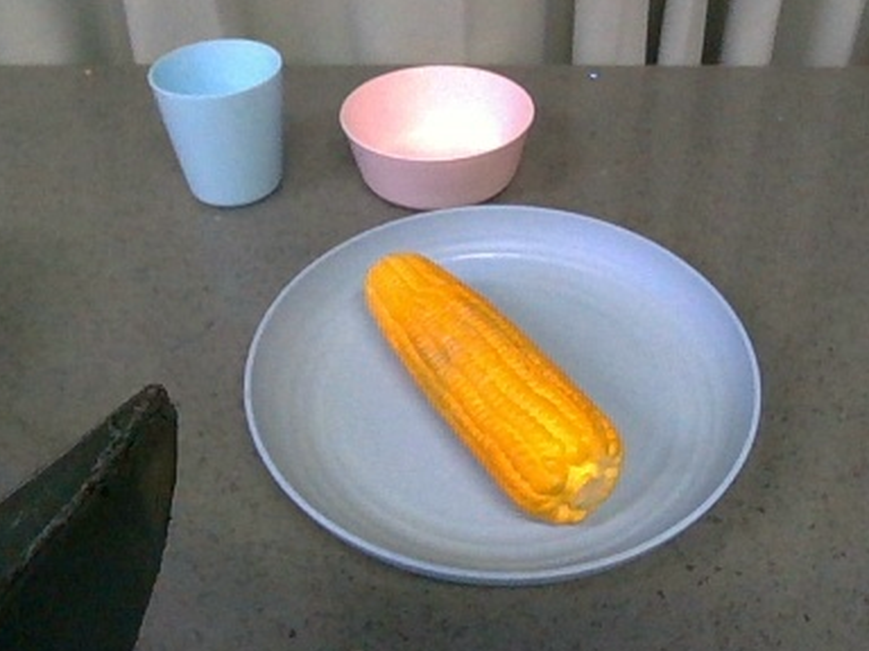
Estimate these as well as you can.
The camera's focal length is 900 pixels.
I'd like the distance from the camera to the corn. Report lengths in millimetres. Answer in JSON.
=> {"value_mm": 365}
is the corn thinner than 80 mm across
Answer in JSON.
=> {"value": true}
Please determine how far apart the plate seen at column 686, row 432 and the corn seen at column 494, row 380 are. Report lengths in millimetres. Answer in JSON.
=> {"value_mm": 95}
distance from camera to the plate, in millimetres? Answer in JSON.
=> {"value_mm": 395}
